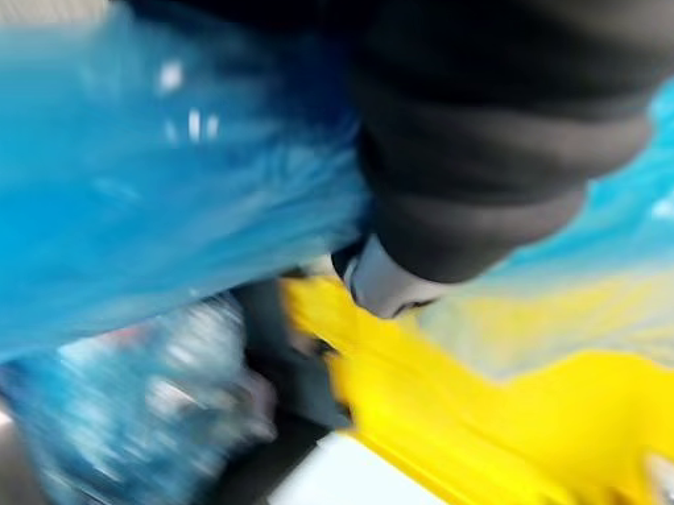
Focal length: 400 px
the surface at x=573, y=201 vs the surface at x=169, y=357 closest: the surface at x=573, y=201
blue bag position in the image: x=90, y=202
